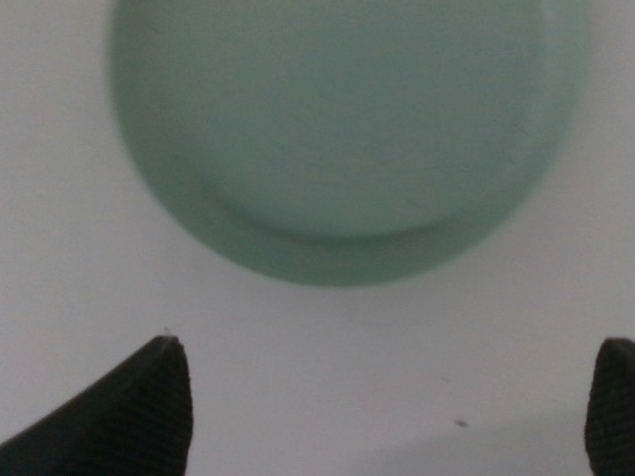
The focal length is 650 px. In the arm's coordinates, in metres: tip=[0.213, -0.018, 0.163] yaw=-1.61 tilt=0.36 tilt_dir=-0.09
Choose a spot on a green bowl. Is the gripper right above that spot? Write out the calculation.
Green bowl: at (344, 87)
Spot straight below the gripper: (360, 301)
Gap right in the picture ≈ -0.005 m
Gap up in the picture ≈ 0.089 m
Picture right, in the arm's axes = (cos(yaw), sin(yaw)) = (cos(-1.61), sin(-1.61)) = (-0.039, -0.999)
Picture up, in the arm's axes = (-sin(yaw), cos(yaw)) = (0.999, -0.039)
Move = gap right · picture right + gap up · picture up = -0.005 · (-0.039, -0.999) + 0.089 · (0.999, -0.039) = (0.089, 0.002) m
New position = tip + move = (0.213, -0.018) + (0.089, 0.002) = (0.302, -0.016) m
Distance to move = √(0.089² + 0.002²) = 0.089 m
Lined up (within 0.02 m)? 0.089 ≥ 0.02, so no
